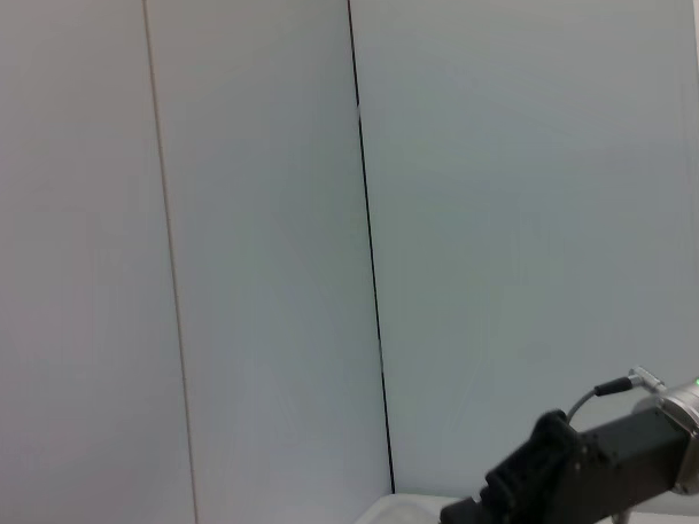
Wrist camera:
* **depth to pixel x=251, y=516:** 64.9 cm
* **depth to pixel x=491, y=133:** 85.5 cm
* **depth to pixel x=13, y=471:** 42.9 cm
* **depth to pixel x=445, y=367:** 90.1 cm
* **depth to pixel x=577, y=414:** 83.7 cm
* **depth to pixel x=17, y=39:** 45.7 cm
